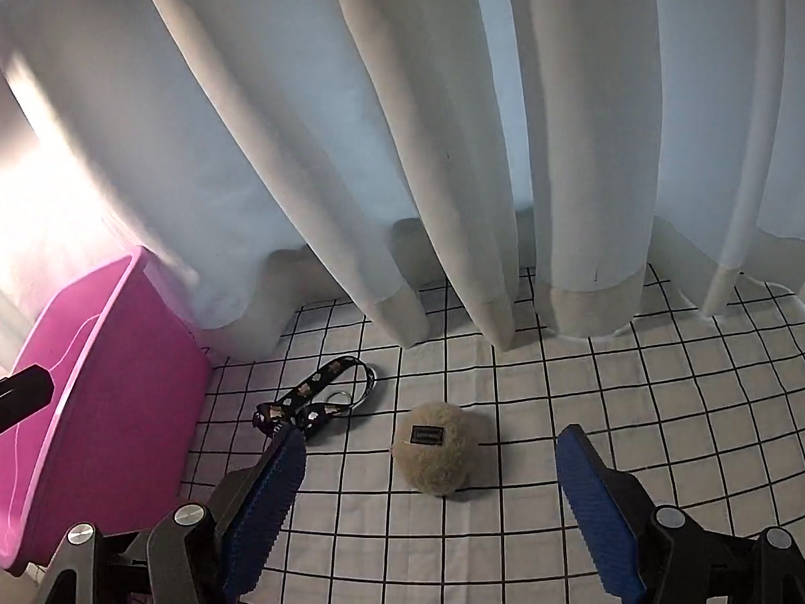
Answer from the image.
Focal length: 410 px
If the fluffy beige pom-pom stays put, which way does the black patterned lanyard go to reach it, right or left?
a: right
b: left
a
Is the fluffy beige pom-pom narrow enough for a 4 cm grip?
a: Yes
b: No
b
